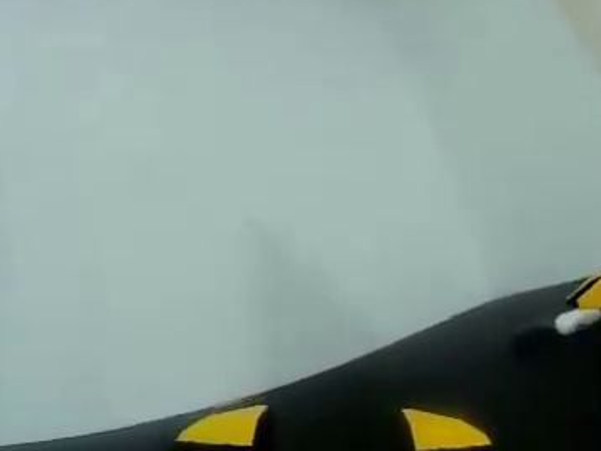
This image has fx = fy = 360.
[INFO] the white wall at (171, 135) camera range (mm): 681
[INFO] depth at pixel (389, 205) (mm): 828
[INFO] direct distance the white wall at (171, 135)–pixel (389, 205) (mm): 512
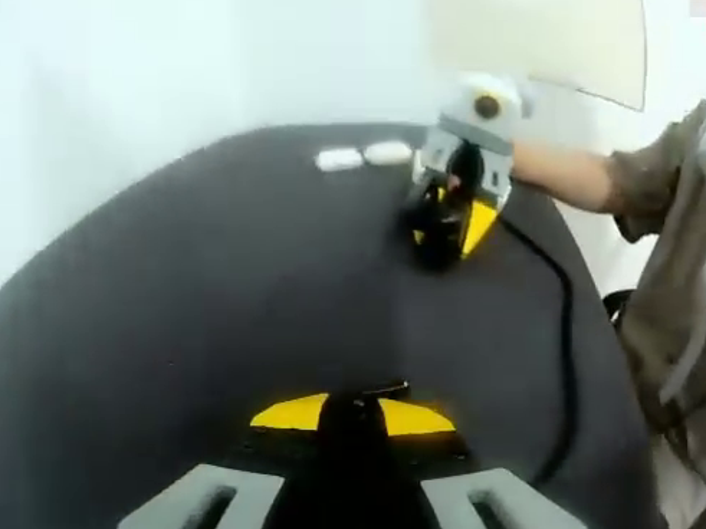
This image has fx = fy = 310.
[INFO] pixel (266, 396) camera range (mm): 131
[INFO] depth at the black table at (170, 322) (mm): 172
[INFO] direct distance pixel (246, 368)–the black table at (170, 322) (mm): 72
